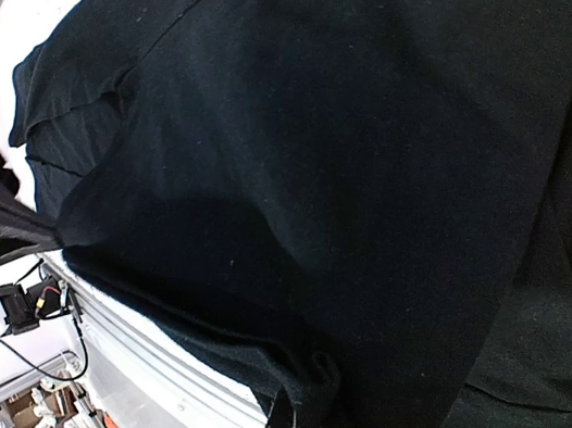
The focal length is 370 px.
1. Depth reading at the surface at (x=202, y=304)?
a) 164 mm b) 101 mm
a
2. Could you estimate how far the surface at (x=463, y=286) is from the camera?
a) 263 mm b) 173 mm c) 114 mm d) 75 mm
c
3. Find the distance between the surface at (x=92, y=420) and the camera.
a) 1175 mm b) 665 mm
a
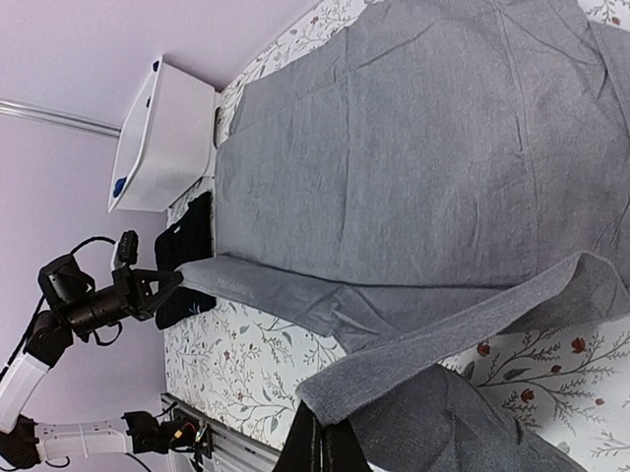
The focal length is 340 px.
4. Depth reading at the surface at (x=55, y=434)?
a) 982 mm b) 401 mm c) 627 mm d) 1537 mm
b
5. Could you estimate how far the surface at (x=162, y=315) is from the camera?
a) 1547 mm b) 732 mm
b
6. Find the distance between the surface at (x=128, y=93) and the camera.
a) 3370 mm b) 322 mm c) 1541 mm d) 704 mm
d
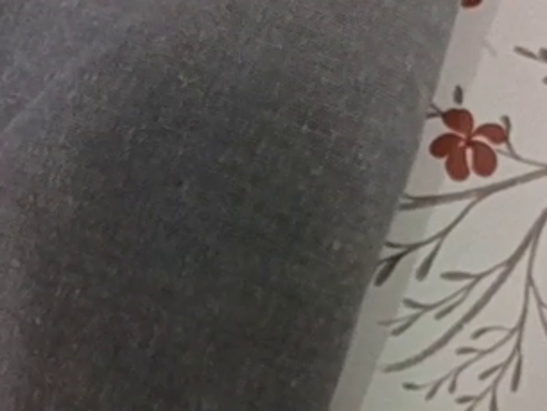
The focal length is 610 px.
7. Depth reading at the surface at (x=481, y=338)?
a) 373 mm b) 231 mm c) 144 mm d) 89 mm
d
8. Could you estimate how far the surface at (x=15, y=63) is from the camera?
a) 313 mm b) 144 mm
b
9. Find the distance between the surface at (x=169, y=277) and the camera.
a) 52 mm b) 100 mm
b
